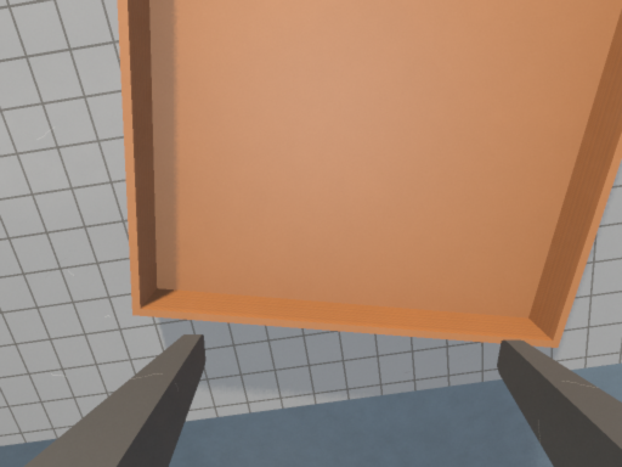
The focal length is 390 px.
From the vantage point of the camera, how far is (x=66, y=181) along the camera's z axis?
23.0cm

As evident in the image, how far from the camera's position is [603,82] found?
0.212 m

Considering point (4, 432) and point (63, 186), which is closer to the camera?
point (63, 186)

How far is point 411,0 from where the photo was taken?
7.91 inches

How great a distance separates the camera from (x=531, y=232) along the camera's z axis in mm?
241

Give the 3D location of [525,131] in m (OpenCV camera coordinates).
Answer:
(0.123, -0.058, 0.222)

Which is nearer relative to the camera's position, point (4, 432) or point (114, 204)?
point (114, 204)

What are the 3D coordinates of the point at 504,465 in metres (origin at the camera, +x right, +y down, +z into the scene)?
(0.561, 0.670, 1.122)

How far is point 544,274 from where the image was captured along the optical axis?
0.809ft

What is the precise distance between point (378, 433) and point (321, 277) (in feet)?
3.286

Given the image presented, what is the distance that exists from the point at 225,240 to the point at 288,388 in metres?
0.119

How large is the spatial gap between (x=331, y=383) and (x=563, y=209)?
189 mm

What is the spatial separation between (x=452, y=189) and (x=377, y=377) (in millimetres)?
141

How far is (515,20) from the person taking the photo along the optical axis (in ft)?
0.671

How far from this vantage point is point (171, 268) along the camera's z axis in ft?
0.802

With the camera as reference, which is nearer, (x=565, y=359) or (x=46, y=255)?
(x=46, y=255)

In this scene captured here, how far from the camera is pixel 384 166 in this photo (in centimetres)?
22.7
